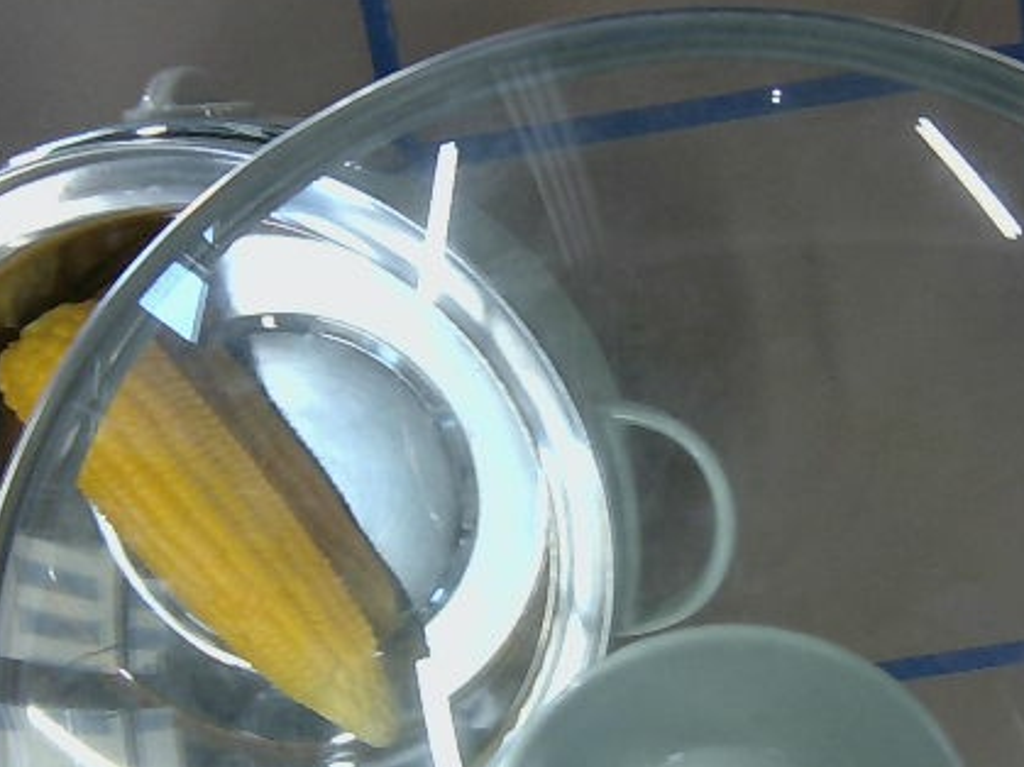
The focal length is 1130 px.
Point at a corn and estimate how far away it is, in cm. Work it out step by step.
Pixel: (196, 506)
Endpoints: (195, 617), (328, 484)
Size in pixels = √((328 − 195)² + (617 − 484)²) = 188 px
Physical size ≈ 5.3 cm
Depth = focal length × physical size / size in pixels = 1130 × 5.3 / 188 = 31.9 cm
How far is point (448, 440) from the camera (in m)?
0.35
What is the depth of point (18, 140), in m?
0.43
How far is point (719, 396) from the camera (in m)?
0.48
